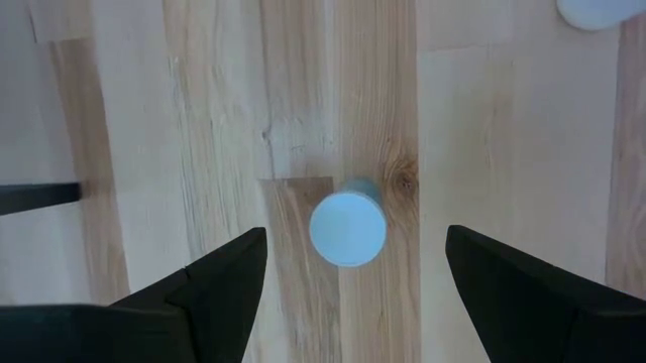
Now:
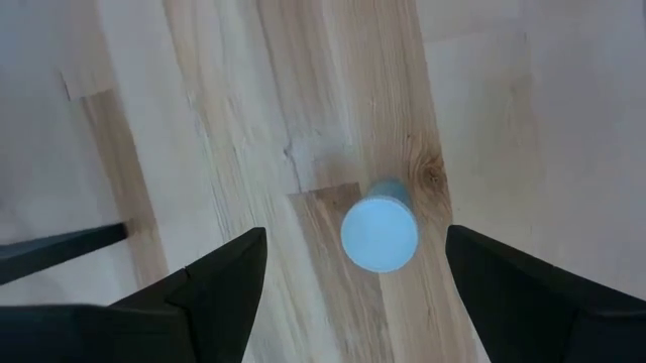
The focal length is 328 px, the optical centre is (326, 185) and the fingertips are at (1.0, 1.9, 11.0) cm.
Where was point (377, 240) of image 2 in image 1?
[345, 234]
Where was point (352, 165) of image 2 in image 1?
[329, 159]
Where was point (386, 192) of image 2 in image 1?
[360, 189]
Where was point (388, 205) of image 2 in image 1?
[361, 202]
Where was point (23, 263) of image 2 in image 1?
out of view
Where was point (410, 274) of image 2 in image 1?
[369, 273]
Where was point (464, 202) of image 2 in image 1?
[433, 210]
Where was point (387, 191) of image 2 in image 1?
[361, 188]
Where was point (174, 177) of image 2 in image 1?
[142, 144]
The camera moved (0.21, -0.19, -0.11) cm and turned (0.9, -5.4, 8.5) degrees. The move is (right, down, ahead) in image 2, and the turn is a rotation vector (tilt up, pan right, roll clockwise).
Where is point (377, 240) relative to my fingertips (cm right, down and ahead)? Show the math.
In image 1: (345, 234)
Lens distortion: small
With the camera's turn undone = (345, 234) rotated by (-0.9, 5.4, -8.5) degrees = (384, 234)
Parallax in x = 384 - 377 = 7 px, too small to triangulate
Depth by eye ≈ 11.1 cm
Right of the camera = (x - centre x) * depth / focal length = (377 - 326) * 11.1 / 328 = 1.7 cm
Down from the camera = (y - centre y) * depth / focal length = (240 - 185) * 11.1 / 328 = 1.9 cm
Offset = (right, down, depth) - fingertips = (1.7, 1.9, 11.1) - (1.0, 1.9, 11.0) = (0.7, 0.0, 0.1) cm
Is that point where the fingertips would close? yes
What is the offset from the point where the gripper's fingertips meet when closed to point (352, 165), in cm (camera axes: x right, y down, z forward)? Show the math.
In image 1: (329, 159)
Lens distortion: small
With the camera's turn undone = (329, 159) rotated by (-0.9, 5.4, -8.5) degrees = (356, 162)
Parallax in x = 356 - 352 = 4 px, too small to triangulate
Depth by eye ≈ 17.2 cm
Right of the camera = (x - centre x) * depth / focal length = (352 - 326) * 17.2 / 328 = 1.4 cm
Down from the camera = (y - centre y) * depth / focal length = (165 - 185) * 17.2 / 328 = -1.0 cm
Offset = (right, down, depth) - fingertips = (1.4, -1.0, 17.2) - (1.0, 1.9, 11.0) = (0.4, -2.9, 6.2) cm
Is that point where the fingertips would close? no
